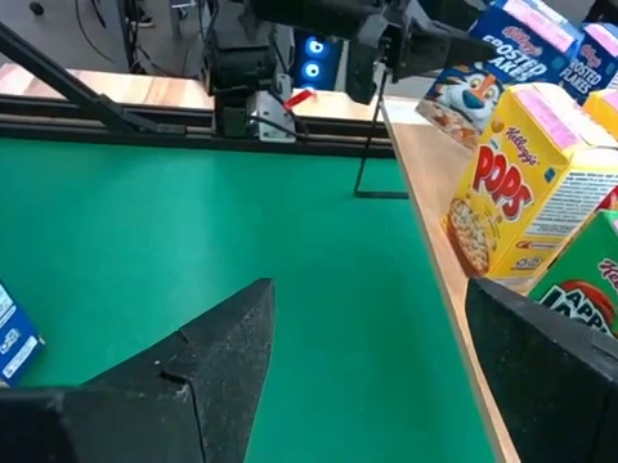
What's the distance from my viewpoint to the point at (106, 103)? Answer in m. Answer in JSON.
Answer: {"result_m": 0.540}
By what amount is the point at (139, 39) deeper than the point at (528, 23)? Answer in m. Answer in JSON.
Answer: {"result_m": 1.831}
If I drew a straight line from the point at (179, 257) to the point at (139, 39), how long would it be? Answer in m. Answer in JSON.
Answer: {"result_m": 2.069}
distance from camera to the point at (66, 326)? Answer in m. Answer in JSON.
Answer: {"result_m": 0.398}
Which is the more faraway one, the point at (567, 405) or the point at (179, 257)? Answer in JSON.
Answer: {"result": "point at (179, 257)"}
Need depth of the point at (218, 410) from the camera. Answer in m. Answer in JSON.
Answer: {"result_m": 0.071}
